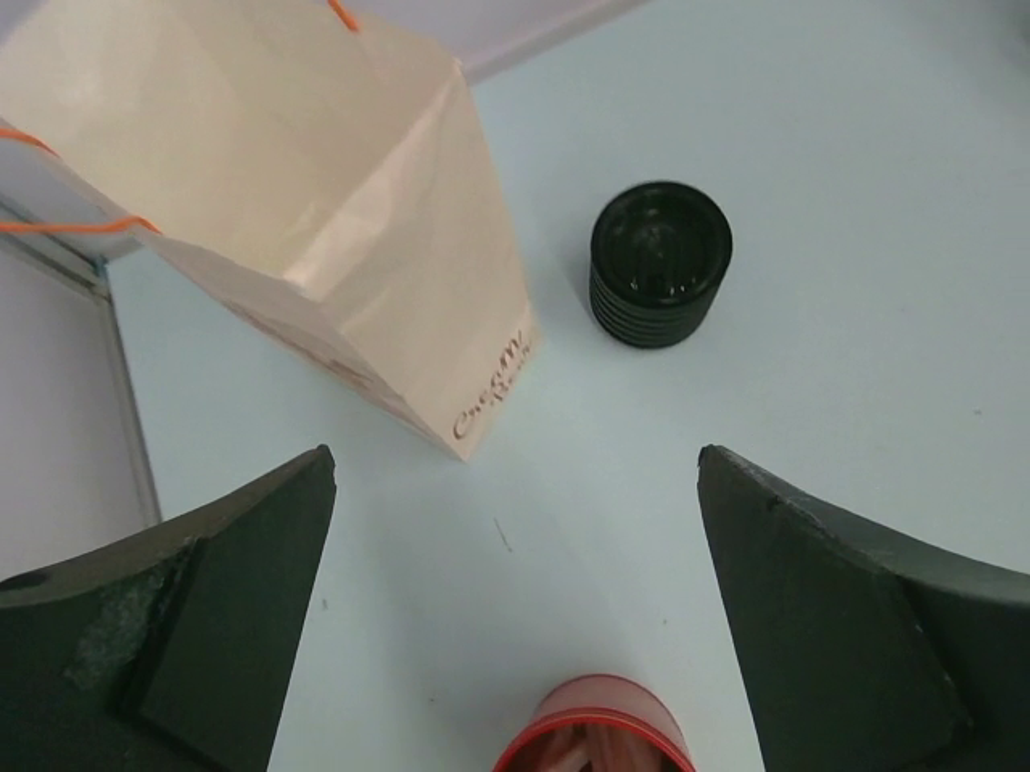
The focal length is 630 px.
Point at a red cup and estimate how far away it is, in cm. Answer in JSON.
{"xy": [609, 700], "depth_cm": 31.4}
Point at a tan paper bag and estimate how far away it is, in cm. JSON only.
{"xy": [301, 153], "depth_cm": 41.8}
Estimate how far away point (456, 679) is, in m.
0.424
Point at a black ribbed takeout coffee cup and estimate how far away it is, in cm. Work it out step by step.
Position in the image: (663, 240)
Edge pixels: (619, 340), (688, 187)
Span in pixels = √((688 − 619)² + (340 − 187)²) = 168 px
Actual span ≈ 11.3 cm
Depth = focal length × actual span ÷ span in pixels = 630 × 11.3 ÷ 168 = 42.4 cm
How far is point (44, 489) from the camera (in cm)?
45.0
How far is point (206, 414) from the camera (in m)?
0.516
